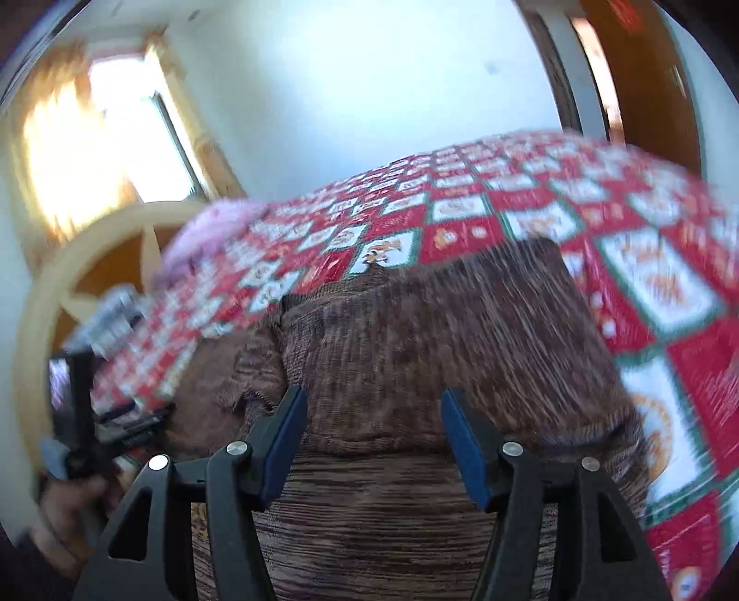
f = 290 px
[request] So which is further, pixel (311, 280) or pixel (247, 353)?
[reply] pixel (311, 280)
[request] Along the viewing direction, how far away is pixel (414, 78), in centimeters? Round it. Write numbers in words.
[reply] one hundred forty-two centimetres
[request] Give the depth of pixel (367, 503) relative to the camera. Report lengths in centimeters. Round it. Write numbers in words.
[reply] eleven centimetres
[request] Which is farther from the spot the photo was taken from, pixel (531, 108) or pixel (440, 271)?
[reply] pixel (531, 108)
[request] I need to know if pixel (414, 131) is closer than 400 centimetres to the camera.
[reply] yes
